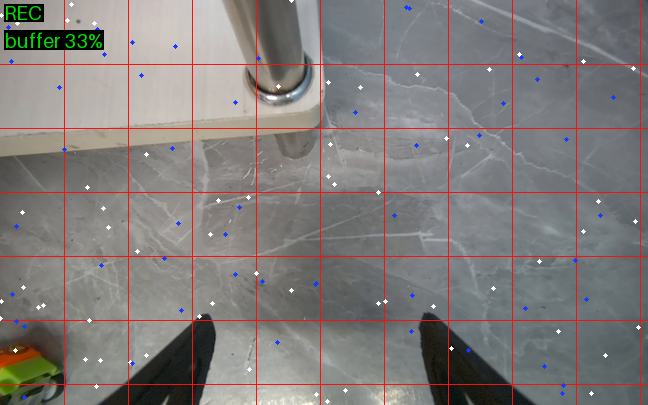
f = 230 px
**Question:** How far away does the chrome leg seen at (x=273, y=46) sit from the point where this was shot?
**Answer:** around 7.9 cm

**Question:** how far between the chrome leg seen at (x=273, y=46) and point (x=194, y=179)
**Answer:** around 11.6 cm

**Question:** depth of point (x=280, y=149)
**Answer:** around 16.4 cm

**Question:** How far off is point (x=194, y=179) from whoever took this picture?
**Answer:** around 16.2 cm

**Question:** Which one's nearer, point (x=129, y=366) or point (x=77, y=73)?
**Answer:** point (x=77, y=73)

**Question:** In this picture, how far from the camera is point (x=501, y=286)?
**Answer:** around 14.6 cm

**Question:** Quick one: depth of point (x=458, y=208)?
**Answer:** around 15.6 cm

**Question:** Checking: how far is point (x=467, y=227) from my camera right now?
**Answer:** around 15.3 cm

